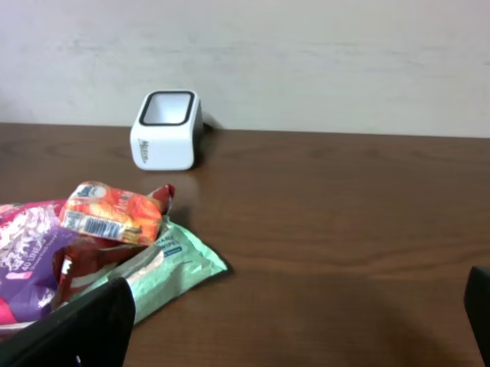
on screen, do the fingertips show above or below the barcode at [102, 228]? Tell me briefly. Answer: In the image, the fingertips are below the barcode at [102, 228].
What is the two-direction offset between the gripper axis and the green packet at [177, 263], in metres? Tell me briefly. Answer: Move 0.096 metres to the left and 0.105 metres down.
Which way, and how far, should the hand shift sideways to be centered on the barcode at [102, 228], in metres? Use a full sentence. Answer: The lateral offset of the barcode at [102, 228] from the gripper fingertips is 0.149 metres to the left.
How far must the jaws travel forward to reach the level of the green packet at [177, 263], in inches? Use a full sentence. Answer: Along where the gripper points, the separation between its tips and the green packet at [177, 263] is 5.9 inches.
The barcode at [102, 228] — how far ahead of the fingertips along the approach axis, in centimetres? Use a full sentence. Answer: Counting only the direction the gripper points, the barcode at [102, 228] is ahead of the jaw tips by 14.7 centimetres.
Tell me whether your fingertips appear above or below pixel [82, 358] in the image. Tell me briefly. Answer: In the image, the fingertips are above pixel [82, 358].
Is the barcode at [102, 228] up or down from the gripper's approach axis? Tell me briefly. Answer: It's down.
